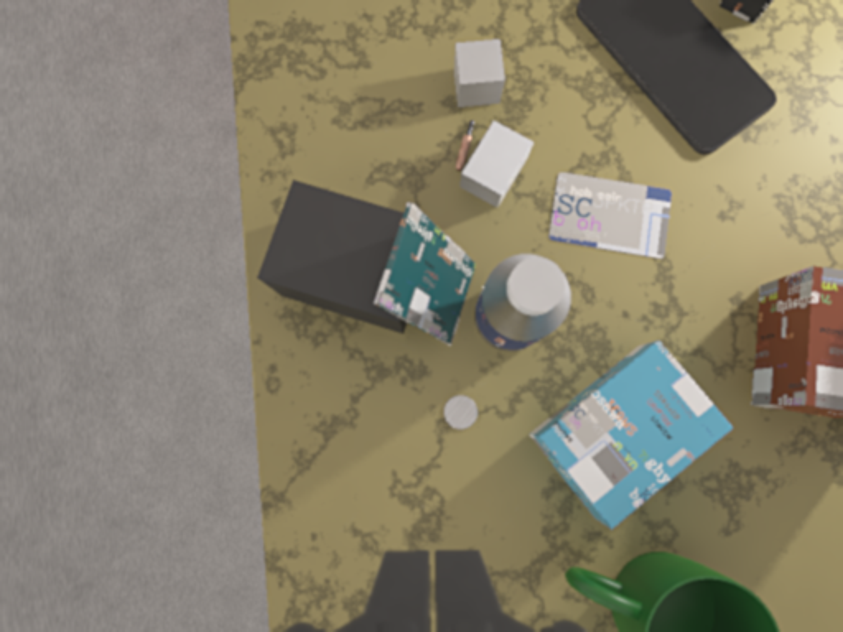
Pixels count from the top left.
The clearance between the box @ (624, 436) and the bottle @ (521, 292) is 2 in.
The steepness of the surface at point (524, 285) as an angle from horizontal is 0°.
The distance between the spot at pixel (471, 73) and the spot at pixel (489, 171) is 3 in.
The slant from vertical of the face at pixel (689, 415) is 90°.
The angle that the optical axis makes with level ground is 81°.
